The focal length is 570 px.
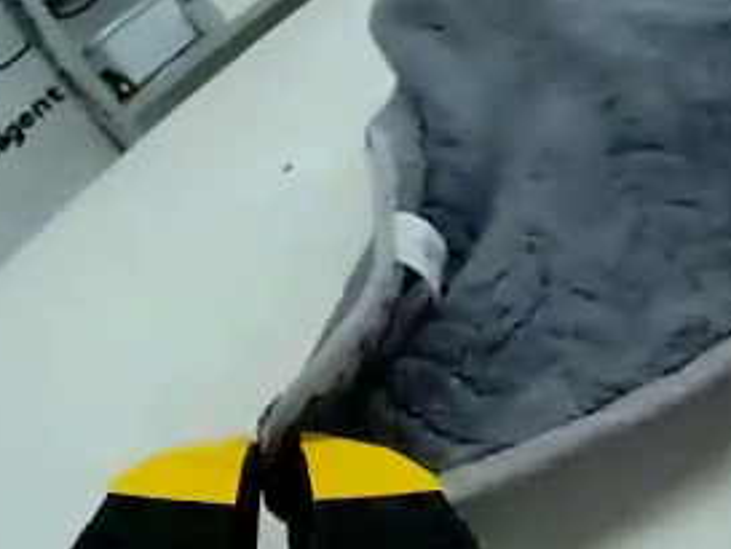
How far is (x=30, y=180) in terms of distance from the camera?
7.244ft

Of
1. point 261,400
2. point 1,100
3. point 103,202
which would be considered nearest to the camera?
point 261,400

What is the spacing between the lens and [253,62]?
866 mm

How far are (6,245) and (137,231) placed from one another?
2163 mm

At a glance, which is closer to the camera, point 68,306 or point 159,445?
point 159,445

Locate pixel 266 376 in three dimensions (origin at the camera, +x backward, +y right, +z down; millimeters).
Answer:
(-265, -46, 49)

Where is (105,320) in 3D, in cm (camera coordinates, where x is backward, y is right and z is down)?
(-41.8, -20.4, 4.1)

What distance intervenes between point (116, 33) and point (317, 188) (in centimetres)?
199.7

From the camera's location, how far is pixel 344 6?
81.1 centimetres

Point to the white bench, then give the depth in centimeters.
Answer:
[204,271], 38.5 centimeters

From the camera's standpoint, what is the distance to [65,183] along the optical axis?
230.4 centimetres

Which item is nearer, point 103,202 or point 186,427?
point 186,427

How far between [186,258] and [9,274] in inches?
20.77

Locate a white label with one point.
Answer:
(419, 253)

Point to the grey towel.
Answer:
(686,164)

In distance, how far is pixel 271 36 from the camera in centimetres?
96.6

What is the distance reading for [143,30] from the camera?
6.572ft

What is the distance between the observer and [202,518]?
87mm

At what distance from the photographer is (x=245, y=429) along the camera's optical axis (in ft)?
0.799

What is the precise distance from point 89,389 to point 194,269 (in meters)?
0.116
